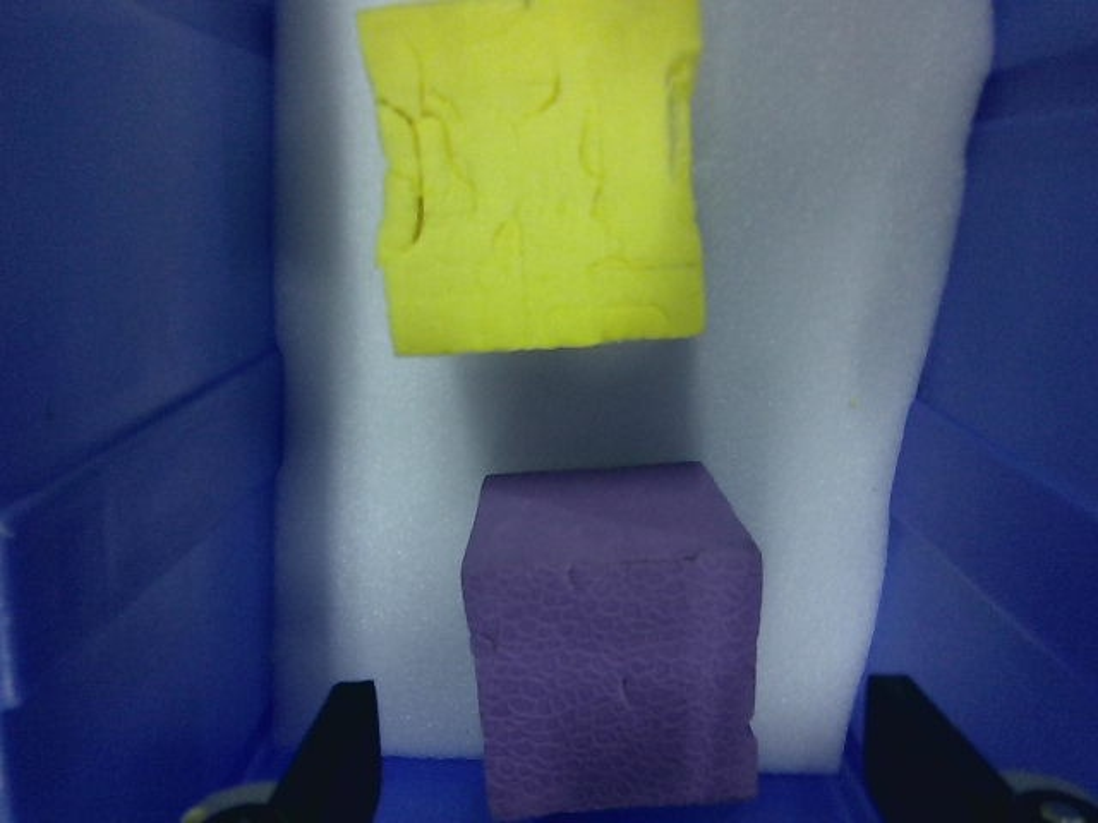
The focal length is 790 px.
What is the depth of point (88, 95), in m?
0.126
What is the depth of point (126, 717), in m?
0.151
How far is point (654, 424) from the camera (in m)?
0.211
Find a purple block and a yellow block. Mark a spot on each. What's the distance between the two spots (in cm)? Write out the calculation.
Purple block: pixel (615, 636), depth ≈ 16.3 cm
Yellow block: pixel (541, 170), depth ≈ 14.2 cm
Difference in the image plane ≈ 9.1 cm
Depth difference = 16.3 - 14.2 = 2.1 cm
Total distance = sqrt(difference in the image plane^2 + depth difference^2) = sqrt(9.1^2 + 2.1^2) = 9.3 cm
